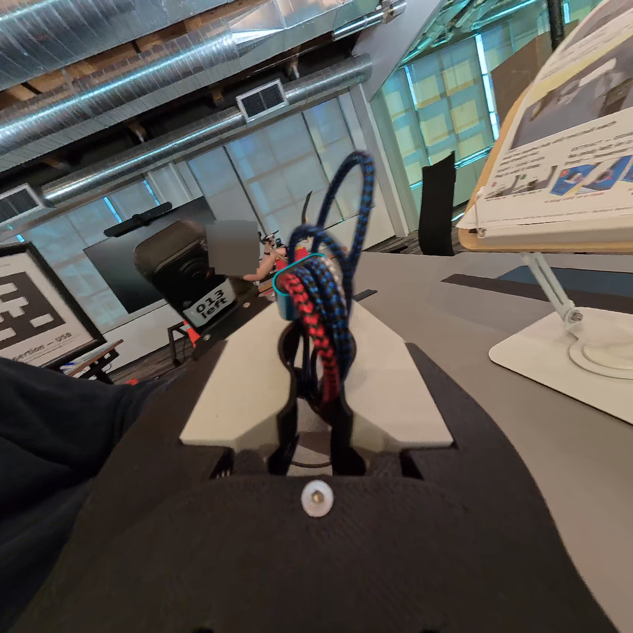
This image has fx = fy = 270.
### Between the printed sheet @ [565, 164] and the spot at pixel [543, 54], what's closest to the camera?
The printed sheet @ [565, 164].

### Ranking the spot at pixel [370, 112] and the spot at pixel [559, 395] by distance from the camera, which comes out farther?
The spot at pixel [370, 112].

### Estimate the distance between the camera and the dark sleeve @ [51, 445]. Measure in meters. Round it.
Approximately 0.31 meters.

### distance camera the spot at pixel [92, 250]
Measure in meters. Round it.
Approximately 3.36 meters.

